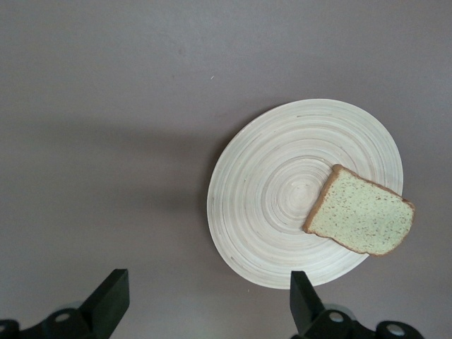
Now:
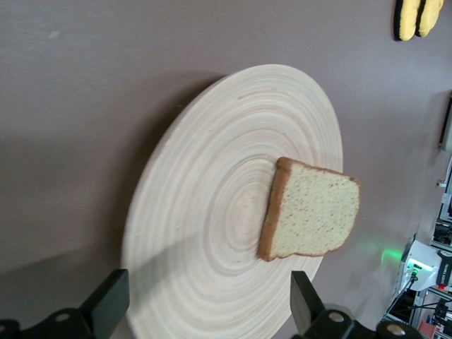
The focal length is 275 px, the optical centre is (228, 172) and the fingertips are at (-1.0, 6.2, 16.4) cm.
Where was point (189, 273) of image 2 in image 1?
[247, 211]
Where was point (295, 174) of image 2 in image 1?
[342, 177]
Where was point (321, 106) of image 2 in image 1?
[379, 134]
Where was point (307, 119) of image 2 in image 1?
[365, 141]
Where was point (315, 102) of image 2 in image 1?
[372, 129]
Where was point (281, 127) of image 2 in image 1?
[338, 142]
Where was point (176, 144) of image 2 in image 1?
[248, 133]
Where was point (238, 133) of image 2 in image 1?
[298, 138]
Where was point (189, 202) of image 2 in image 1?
[255, 168]
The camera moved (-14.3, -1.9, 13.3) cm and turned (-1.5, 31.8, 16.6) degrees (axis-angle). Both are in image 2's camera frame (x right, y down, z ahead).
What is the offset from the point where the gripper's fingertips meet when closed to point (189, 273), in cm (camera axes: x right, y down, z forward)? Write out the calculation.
Match in image 1: (247, 211)
Lens distortion: small
Corrected for the turn = (247, 211) rotated by (1.5, -31.8, -16.6) degrees = (97, 224)
Disparity in x = 97 - 189 = -92 px
Pixels from centre = 97 - 228 = -131 px
Depth = (focal length * move right - pixels from centre * move ahead) / disparity = (275 * (-14.3) - (-131) * 13.3) / (-92) = (-3932.5 - (-1742.3)) / (-92) = -2190.2 / (-92) = 23.8 cm
Right of the camera = (x - centre x) * depth / focal length = (189 - 228) * 23.8 / 275 = -3.4 cm
Down from the camera = (y - centre y) * depth / focal length = (273 - 172) * 23.8 / 275 = 8.7 cm
Offset = (right, down, depth) - fingertips = (-3.4, 8.7, 23.8) - (-1.0, 6.2, 16.4) = (-2.4, 2.5, 7.4) cm
Between the fingers? no
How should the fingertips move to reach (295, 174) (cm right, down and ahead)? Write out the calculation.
Match in image 1: (342, 177)
Lens distortion: small
Corrected for the turn = (342, 177) rotated by (1.5, -31.8, -16.6) degrees = (181, 161)
Disparity in x = 181 - 295 = -114 px
Pixels from centre = 181 - 228 = -47 px
Depth = (focal length * move right - pixels from centre * move ahead) / disparity = (275 * (-14.3) - (-47) * 13.3) / (-114) = (-3932.5 - (-625.1)) / (-114) = -3307.4 / (-114) = 29.0 cm
Right of the camera = (x - centre x) * depth / focal length = (295 - 228) * 29.0 / 275 = 7.1 cm
Down from the camera = (y - centre y) * depth / focal length = (174 - 172) * 29.0 / 275 = 0.2 cm
Offset = (right, down, depth) - fingertips = (7.1, 0.2, 29.0) - (-1.0, 6.2, 16.4) = (8.1, -6.0, 12.6) cm
Between the fingers? no
